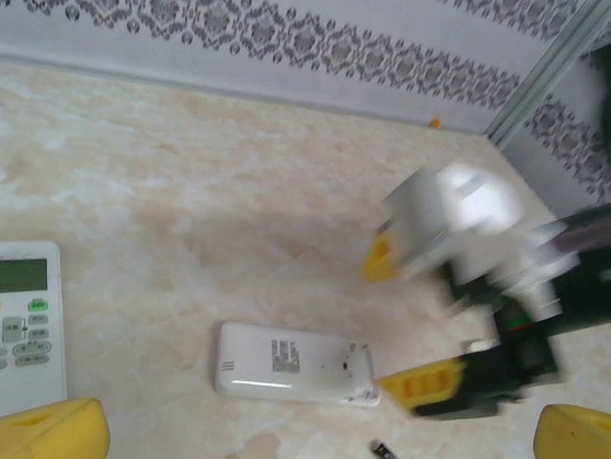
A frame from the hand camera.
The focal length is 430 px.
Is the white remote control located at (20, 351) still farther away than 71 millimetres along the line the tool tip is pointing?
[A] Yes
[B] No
A
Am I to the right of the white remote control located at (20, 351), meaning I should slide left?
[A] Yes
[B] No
A
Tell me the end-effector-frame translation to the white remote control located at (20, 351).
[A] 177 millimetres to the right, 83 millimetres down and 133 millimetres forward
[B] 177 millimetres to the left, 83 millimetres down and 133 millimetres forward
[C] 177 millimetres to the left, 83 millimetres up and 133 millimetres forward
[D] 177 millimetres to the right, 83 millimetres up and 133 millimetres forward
B
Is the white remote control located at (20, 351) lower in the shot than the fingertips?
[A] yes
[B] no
B
